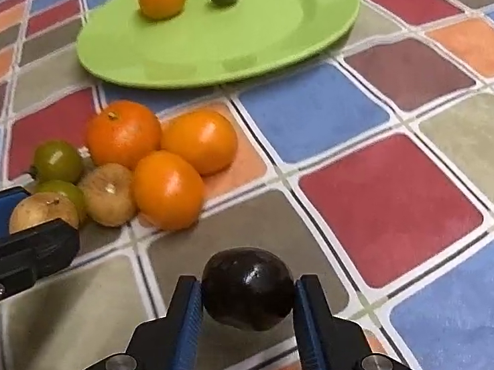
Quick one: is the orange @ (168,187) under 6cm wide? True or false? -> true
So which is further, the dark round fruit @ (247,287) or the orange @ (168,187)? -> The orange is the more distant one.
